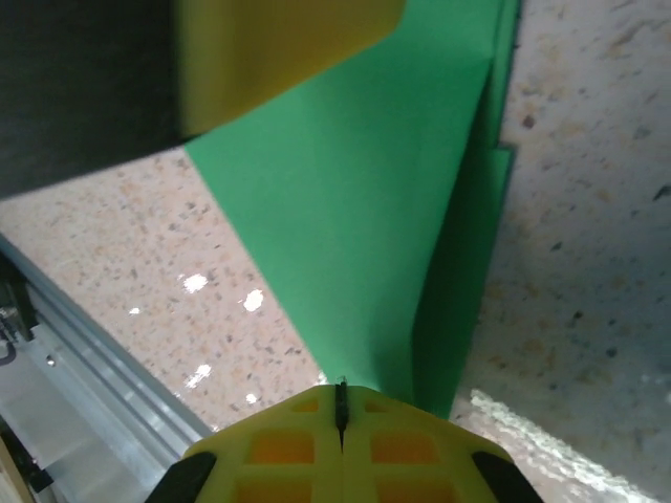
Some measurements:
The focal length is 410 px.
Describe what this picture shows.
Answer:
A yellow gripper is positioned at the edge of a folded green sheet lying on a speckled stone-like surface, with a dark and yellow object at the upper left and a metal rail at the lower left.
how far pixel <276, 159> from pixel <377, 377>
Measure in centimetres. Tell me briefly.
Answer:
6.1 centimeters
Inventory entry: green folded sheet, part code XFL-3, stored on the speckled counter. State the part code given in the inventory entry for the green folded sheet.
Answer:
The part code is XFL-3.
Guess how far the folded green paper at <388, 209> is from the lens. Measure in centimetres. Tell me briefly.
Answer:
8.7 centimeters or so.
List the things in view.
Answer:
I can see a folded green sheet, a speckled surface, a yellow gripper, a metal rail, and a blurry dark and yellow object.
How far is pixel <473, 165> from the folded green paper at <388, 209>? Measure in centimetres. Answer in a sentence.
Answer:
That's roughly 2.0 centimeters.
